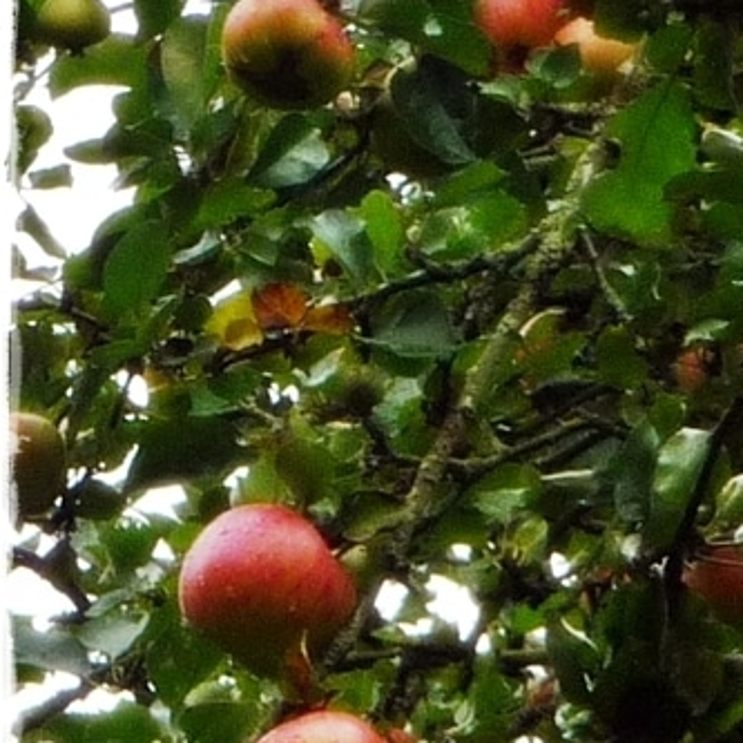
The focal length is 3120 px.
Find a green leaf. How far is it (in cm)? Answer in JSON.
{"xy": [643, 166], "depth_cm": 134.9}
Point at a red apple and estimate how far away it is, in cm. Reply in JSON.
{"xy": [264, 585], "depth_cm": 134.1}
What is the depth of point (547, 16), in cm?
151.7
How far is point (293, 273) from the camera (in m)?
1.543
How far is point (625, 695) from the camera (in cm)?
125.1
